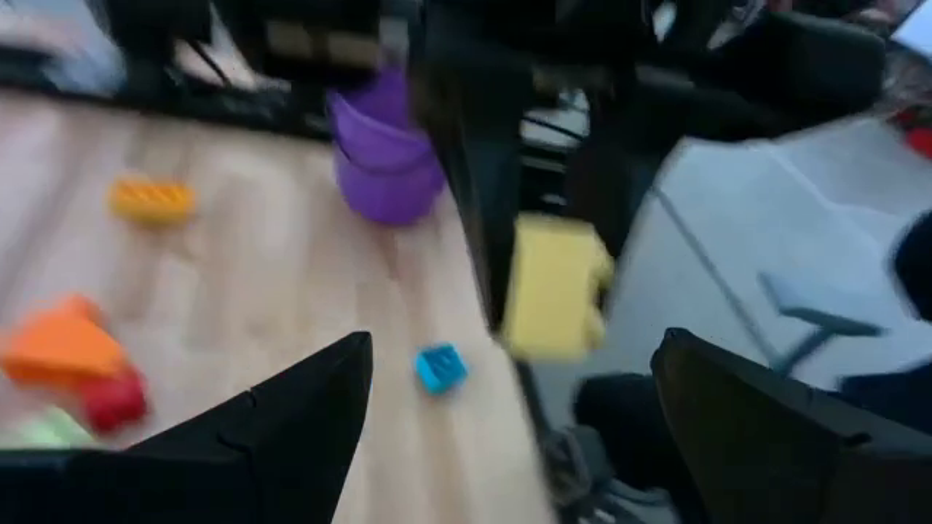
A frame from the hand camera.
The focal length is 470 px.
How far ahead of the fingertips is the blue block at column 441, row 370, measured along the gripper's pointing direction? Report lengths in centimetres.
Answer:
23.9
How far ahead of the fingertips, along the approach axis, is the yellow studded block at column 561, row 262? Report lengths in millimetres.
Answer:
23
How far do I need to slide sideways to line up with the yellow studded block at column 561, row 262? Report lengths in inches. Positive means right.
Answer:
+0.6
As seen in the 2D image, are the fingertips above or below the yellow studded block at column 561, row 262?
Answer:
below
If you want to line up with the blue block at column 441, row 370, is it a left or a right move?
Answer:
left
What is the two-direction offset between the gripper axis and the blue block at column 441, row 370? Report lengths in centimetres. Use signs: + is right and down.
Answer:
(-3.4, +15.7)
